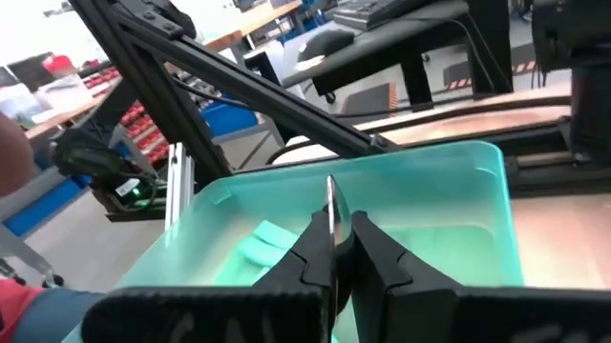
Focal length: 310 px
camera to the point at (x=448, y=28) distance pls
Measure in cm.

Looks like 50.4cm.

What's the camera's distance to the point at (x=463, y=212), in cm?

About 22.7cm.

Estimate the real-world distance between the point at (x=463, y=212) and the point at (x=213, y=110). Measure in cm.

About 185.8cm, straight-line.

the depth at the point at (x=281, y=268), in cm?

Roughly 6.6cm.

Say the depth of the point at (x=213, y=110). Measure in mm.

Close to 1904mm.

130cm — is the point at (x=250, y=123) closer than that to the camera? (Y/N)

N

